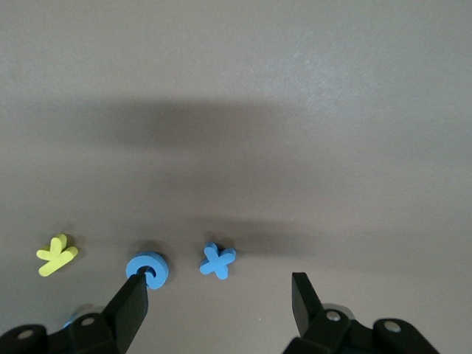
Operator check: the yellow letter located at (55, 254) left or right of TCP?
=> left
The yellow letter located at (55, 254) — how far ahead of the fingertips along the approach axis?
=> 57 millimetres
